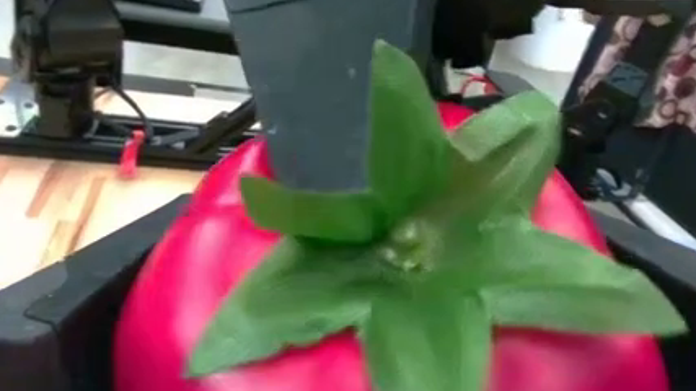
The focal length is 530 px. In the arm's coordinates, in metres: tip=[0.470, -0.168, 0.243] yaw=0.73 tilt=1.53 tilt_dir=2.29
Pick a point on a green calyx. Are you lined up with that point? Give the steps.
Green calyx: pixel (411, 259)
Going straight down, the gripper lands at: (372, 215)
Gap right in the image ~ -0.005 m (measured in the arm's xy plane; from this camera angle, the point appears right of the landing spot)
Gap up in the image ~ -0.046 m
Image right, in the arm's axes = (cos(yaw), sin(yaw)) = (cos(0.73), sin(0.73)) = (0.745, 0.667)
Image up, in the arm's axes = (-sin(yaw), cos(yaw)) = (-0.667, 0.745)
Move = gap right * image right + gap up * image up = -0.005 * (0.745, 0.667) + (-0.046) * (-0.667, 0.745) = (0.027, -0.038) m
Goal = tip + move = (0.470, -0.168) + (0.027, -0.038) = (0.497, -0.206) m
Distance to move = sqrt(0.027**2 + (-0.038)**2) = 0.047 m
Lined up (within 0.02 m)? 0.047 >= 0.02, so no
